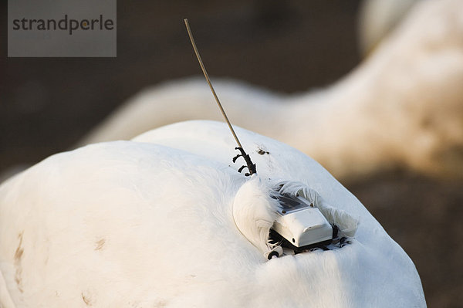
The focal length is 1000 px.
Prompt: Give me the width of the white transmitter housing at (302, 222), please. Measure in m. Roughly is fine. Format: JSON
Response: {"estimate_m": 0.03}

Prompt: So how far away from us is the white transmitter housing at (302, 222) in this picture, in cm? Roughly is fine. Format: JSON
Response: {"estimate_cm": 78}

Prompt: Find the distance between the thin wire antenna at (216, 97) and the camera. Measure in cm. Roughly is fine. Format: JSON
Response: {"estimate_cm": 88}

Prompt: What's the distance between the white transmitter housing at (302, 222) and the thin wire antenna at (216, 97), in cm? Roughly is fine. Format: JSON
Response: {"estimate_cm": 16}

